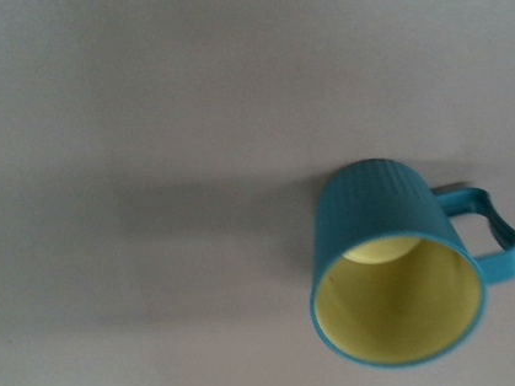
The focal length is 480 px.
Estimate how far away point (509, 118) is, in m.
0.27
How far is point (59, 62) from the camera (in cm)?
26.0
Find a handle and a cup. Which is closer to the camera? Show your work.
Handle: at (503, 266), depth ≈ 22.5 cm
Cup: at (400, 290), depth ≈ 28.6 cm
Compare the depths: 22.5 < 28.6
Answer: handle
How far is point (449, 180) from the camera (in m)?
0.29
